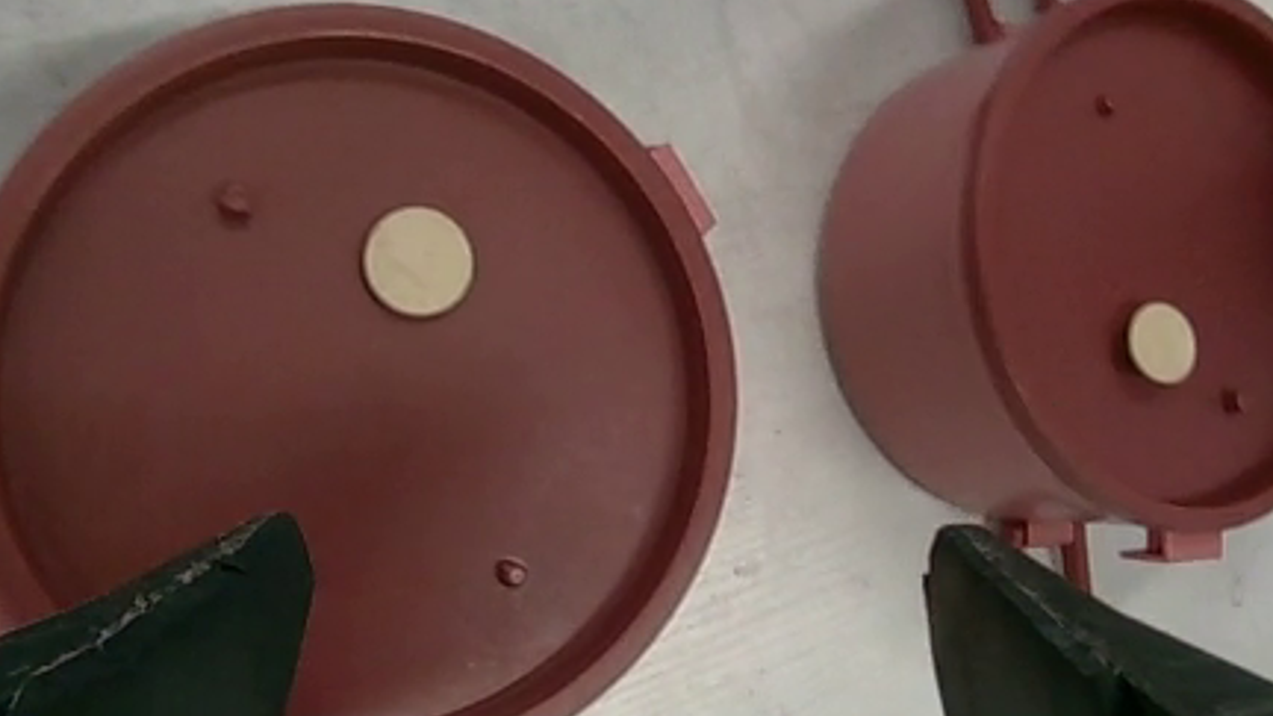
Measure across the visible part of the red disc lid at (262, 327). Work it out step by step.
Real size ≈ 14.2 cm
Edge pixels: (15, 173), (682, 590)
Size in the image = √((682 - 15)² + (590 - 173)²) = 787 px
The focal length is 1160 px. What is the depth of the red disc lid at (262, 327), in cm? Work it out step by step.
Depth = focal length · real size / size in the image = 1160 · 14.2 / 787 = 20.9 cm
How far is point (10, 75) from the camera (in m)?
0.251
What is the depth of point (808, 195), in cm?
33.3
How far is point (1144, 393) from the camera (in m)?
0.300
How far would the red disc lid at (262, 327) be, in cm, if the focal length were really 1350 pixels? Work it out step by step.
Depth = focal length · real size / size in the image = 1350 · 14.2 / 787 = 24.4 cm
